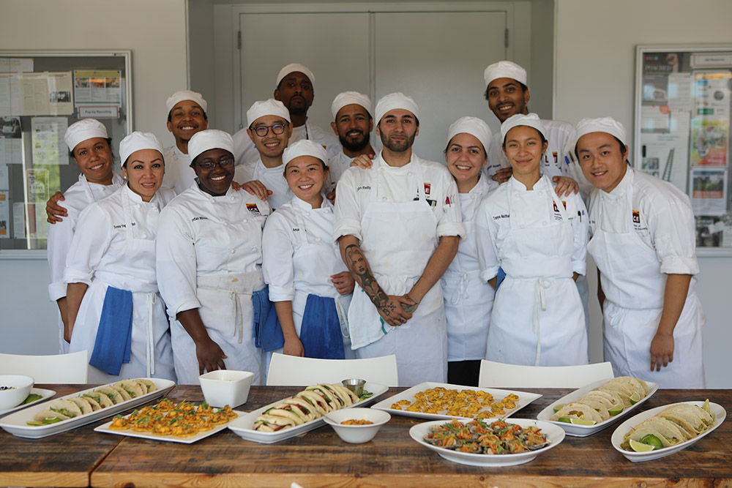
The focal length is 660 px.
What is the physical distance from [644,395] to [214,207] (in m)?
1.90

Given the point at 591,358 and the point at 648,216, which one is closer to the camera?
the point at 648,216

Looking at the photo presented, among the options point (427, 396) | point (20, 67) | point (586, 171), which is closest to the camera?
point (427, 396)

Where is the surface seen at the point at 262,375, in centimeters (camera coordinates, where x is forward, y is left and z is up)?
(311, 49, -62)

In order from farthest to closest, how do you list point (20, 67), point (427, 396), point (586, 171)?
1. point (20, 67)
2. point (586, 171)
3. point (427, 396)

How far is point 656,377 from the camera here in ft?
9.51

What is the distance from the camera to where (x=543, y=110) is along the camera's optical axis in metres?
4.64

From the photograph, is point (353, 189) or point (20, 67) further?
point (20, 67)

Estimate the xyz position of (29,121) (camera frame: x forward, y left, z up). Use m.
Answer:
(4.27, 2.17, 0.79)

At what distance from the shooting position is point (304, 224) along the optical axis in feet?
10.2

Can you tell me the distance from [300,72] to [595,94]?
188cm

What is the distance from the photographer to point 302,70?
3963mm

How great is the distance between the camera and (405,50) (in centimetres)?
500

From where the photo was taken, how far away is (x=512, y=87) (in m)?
3.48

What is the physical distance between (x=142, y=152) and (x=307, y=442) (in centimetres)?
181

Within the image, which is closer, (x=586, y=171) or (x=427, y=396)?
(x=427, y=396)

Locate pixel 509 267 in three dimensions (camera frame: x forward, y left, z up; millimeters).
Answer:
(2943, -638, -104)

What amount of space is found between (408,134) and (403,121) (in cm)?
6

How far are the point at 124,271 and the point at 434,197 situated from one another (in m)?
1.44

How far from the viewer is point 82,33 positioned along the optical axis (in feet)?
13.9

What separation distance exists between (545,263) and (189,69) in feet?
8.76

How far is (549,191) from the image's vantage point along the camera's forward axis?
116 inches

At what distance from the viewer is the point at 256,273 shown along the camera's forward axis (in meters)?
3.04
